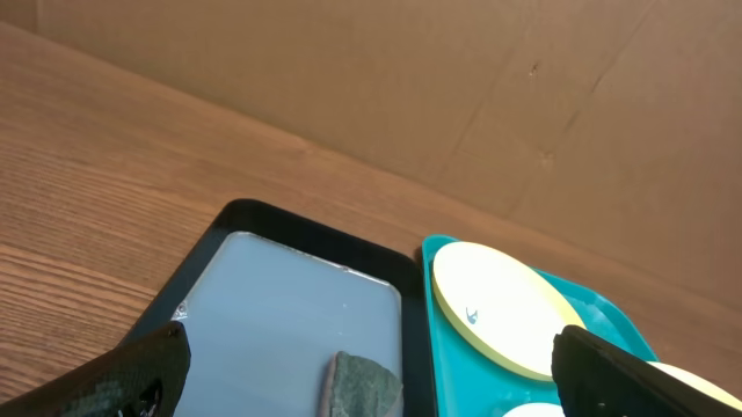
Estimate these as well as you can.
<question>Does the TCP fall short of the tray at 480,389 after 4 in along its heading?
A) No B) Yes</question>
<answer>B</answer>
<question>The green sponge: lateral and vertical shift needed to align the TCP?
A) left by 0.2 in and down by 5.7 in B) left by 0.2 in and up by 5.7 in</question>
<answer>A</answer>
<question>Along the approach axis only, how far from the fingertips to the green sponge?
A) 3.8 in B) 2.4 in C) 1.5 in D) 6.0 in</question>
<answer>A</answer>
<question>If the end effector should aim straight at the tray at 480,389, what in-plane move is needed?
A) right by 3.6 in and up by 8.0 in B) left by 3.6 in and down by 8.0 in C) left by 3.6 in and up by 8.0 in D) right by 3.6 in and down by 8.0 in</question>
<answer>D</answer>
